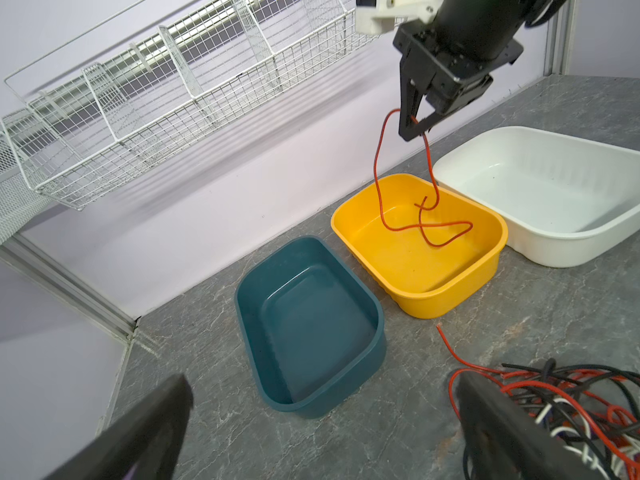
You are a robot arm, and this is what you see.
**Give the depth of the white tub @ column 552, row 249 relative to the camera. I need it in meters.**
Around 0.303 meters.

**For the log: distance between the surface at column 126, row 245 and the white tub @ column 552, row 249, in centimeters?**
approx 72.0 centimeters

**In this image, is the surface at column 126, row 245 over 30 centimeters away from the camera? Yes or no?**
Yes

